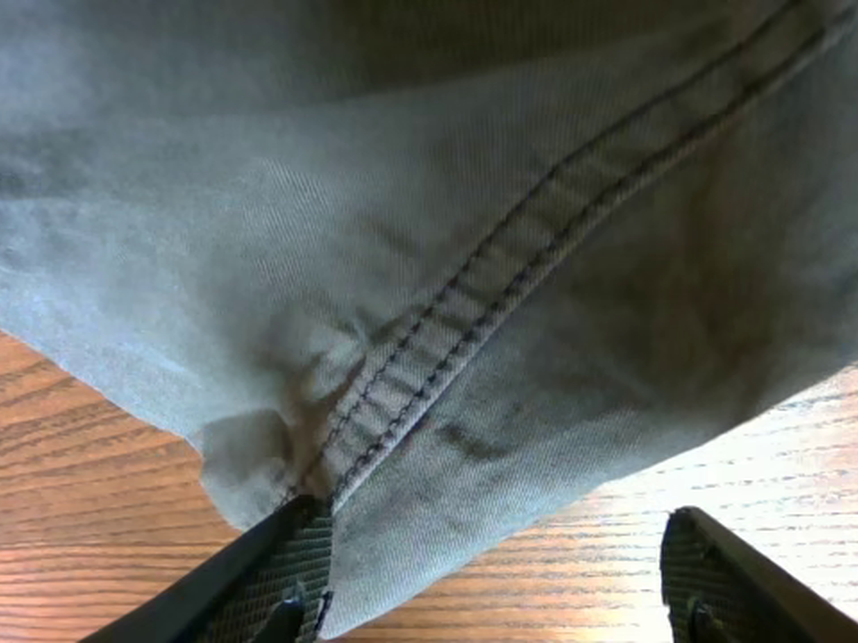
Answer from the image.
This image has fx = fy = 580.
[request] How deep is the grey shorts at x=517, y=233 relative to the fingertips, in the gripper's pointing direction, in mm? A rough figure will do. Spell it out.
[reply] nineteen millimetres
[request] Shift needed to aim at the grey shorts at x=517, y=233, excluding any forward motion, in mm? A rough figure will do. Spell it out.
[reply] right three millimetres, up forty-four millimetres
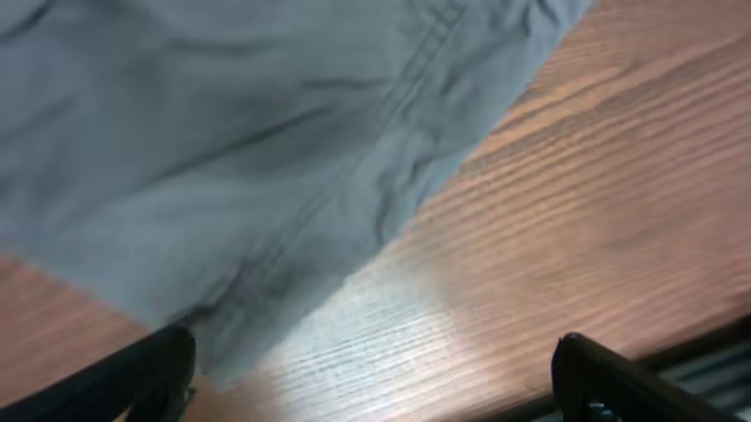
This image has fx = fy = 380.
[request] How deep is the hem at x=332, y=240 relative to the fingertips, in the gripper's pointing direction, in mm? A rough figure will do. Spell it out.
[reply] one hundred nineteen millimetres
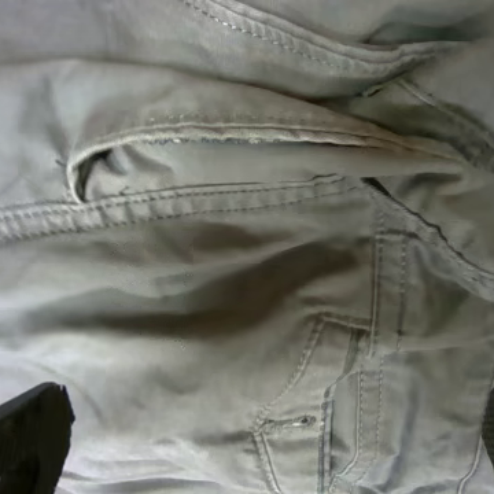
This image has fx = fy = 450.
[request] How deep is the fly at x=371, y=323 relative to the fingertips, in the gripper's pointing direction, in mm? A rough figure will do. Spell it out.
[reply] eighty-one millimetres
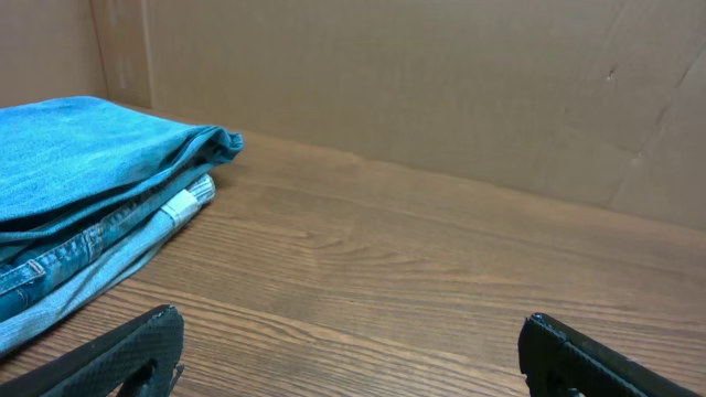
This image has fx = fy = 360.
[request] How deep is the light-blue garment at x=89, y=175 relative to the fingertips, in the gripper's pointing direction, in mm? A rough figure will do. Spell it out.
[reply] one hundred eighty-four millimetres
